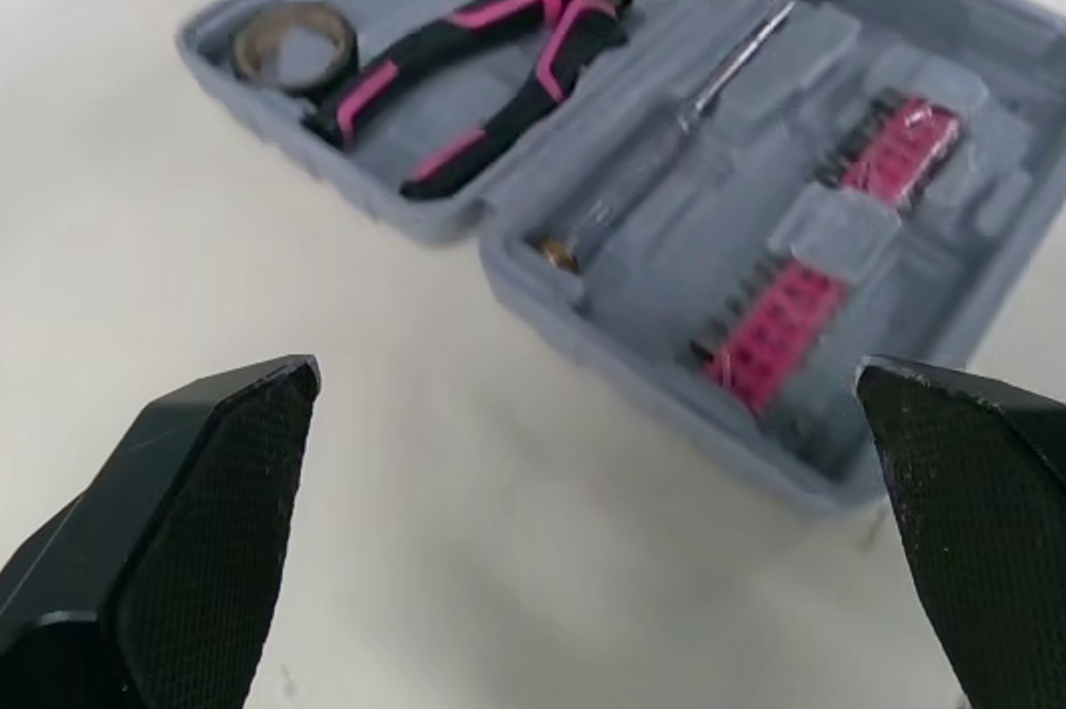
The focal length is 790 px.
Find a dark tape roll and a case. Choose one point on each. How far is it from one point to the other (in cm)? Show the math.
Dark tape roll: pixel (323, 21), depth ≈ 26.3 cm
Case: pixel (1034, 83), depth ≈ 24.8 cm
Offset across the image ≈ 23.2 cm
Depth offset = 26.3 − 24.8 = 1.5 cm
Total distance = √(offset across the image² + depth offset²) = √(23.2² + 1.5²) = 23.2 cm
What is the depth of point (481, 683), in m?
0.164
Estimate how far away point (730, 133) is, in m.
0.238
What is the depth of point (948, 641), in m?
0.080
